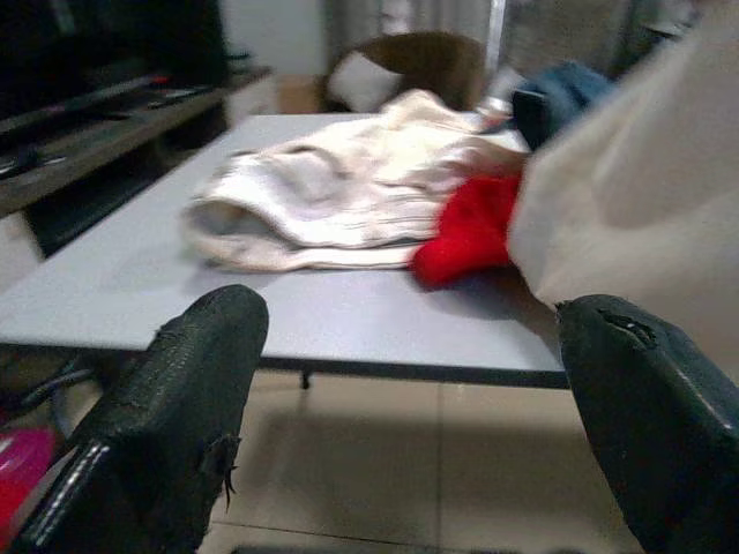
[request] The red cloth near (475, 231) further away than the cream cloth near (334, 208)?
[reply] No.
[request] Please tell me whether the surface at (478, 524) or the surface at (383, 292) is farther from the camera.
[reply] surface at (478, 524)
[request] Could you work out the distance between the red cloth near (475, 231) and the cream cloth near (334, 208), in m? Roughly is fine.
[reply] 0.14
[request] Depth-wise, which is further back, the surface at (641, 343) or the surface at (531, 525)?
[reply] surface at (531, 525)
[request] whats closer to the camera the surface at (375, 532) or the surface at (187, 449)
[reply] surface at (187, 449)
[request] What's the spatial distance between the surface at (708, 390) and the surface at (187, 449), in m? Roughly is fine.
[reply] 0.07
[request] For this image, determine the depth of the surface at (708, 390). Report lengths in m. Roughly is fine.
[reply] 0.06
